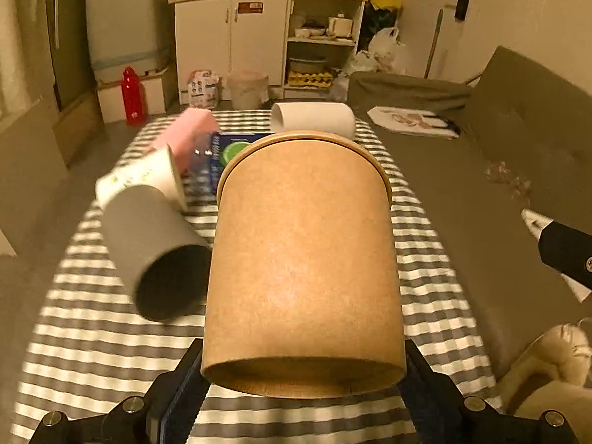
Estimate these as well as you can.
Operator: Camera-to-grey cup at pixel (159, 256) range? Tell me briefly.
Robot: Depth: 171 mm.
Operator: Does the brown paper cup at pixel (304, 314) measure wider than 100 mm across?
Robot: No.
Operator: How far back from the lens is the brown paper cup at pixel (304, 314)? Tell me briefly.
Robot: Somewhere near 78 mm.
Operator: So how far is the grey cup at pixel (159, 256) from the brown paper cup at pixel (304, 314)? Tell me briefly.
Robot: Roughly 130 mm.
